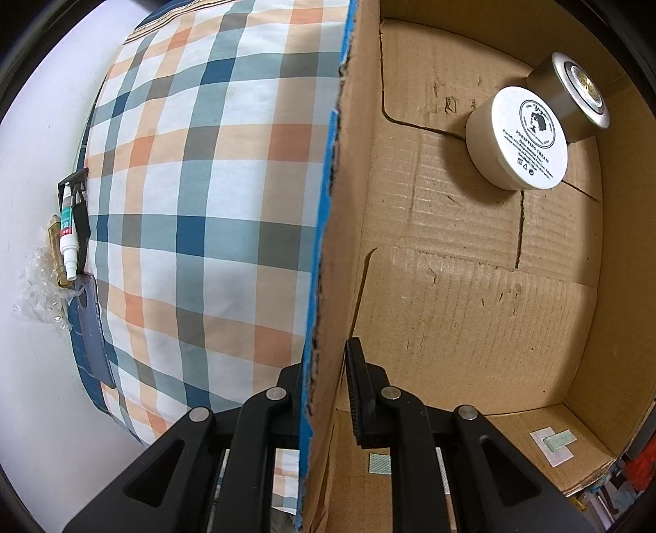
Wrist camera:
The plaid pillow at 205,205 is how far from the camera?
about 16.4 cm
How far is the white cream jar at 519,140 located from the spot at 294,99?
about 15.2 cm
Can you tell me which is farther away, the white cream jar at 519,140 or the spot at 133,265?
the spot at 133,265
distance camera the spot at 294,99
about 14.7 cm
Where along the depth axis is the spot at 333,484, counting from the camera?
about 10.0 cm
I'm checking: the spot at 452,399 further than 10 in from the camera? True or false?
false
